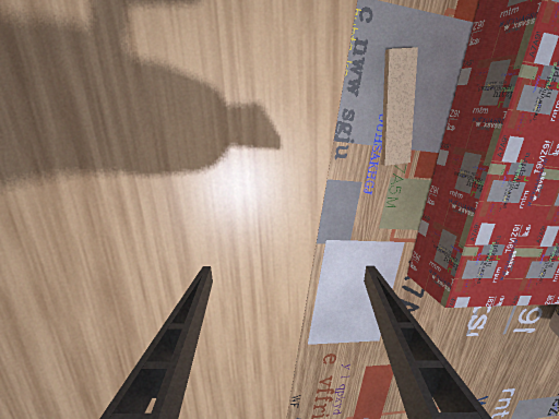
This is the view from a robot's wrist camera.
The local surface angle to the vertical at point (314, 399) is 90 deg.
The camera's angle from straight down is 22 deg.
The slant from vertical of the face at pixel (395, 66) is 90 deg.
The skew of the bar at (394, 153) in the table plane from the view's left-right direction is 86 deg.
